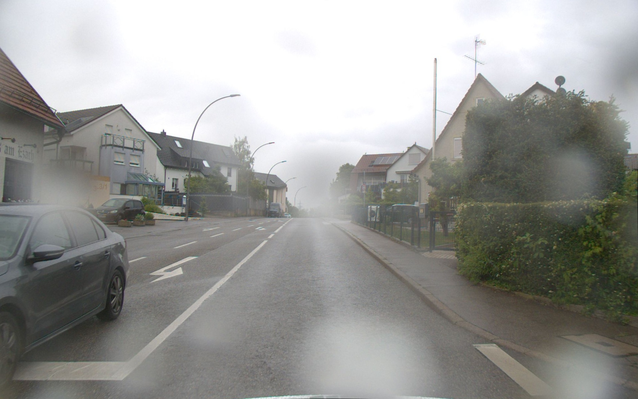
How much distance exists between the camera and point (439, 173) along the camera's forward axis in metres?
20.4

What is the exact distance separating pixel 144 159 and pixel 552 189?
166ft

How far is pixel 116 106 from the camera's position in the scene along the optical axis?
181ft

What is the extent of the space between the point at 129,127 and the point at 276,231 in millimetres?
35902

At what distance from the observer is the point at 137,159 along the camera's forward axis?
182 feet

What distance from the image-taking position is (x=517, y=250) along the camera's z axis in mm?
8197

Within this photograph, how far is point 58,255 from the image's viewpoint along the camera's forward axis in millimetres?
5033

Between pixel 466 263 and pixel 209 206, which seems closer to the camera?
pixel 466 263

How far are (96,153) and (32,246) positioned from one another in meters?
51.0

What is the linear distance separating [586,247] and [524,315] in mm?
1231

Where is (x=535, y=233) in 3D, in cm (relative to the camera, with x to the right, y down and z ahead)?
(305, 52, 772)

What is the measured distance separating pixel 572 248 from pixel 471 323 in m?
1.65

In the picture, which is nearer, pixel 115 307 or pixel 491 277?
pixel 115 307

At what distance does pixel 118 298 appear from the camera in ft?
22.4

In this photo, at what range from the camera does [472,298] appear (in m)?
7.78

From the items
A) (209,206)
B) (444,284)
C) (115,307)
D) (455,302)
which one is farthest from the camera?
(209,206)

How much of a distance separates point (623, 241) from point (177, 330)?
5539mm

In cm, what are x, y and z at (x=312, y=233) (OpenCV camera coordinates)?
(-52, 165, 2490)

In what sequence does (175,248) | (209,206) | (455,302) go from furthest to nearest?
(209,206) > (175,248) > (455,302)

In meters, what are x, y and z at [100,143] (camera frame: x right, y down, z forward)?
(-22.20, -4.98, 53.26)

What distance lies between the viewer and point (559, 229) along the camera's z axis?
7.44 meters

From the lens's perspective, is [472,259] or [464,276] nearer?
[472,259]

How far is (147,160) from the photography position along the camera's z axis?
191 feet
